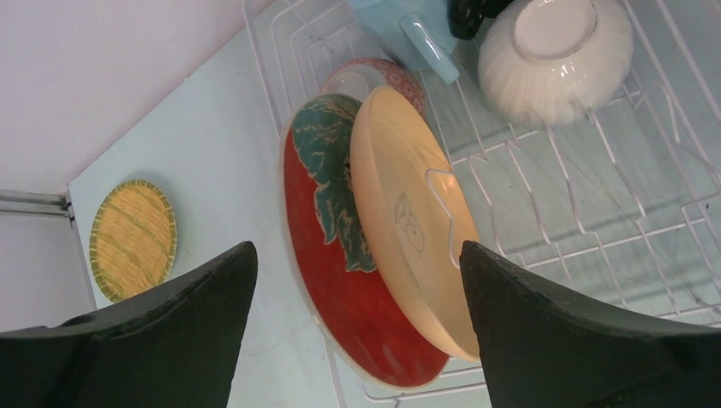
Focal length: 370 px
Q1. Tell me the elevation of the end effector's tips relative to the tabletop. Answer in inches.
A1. 9.2 inches.

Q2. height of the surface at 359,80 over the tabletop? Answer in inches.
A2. 3.3 inches.

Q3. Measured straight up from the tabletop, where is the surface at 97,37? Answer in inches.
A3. 4.6 inches.

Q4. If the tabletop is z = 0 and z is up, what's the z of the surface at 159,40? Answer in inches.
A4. 2.6 inches.

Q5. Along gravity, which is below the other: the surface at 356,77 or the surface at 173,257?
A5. The surface at 173,257.

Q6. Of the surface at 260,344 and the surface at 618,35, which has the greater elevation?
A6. The surface at 618,35.

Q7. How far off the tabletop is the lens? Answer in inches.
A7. 14.6 inches.

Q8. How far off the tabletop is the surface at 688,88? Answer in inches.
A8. 0.0 inches.

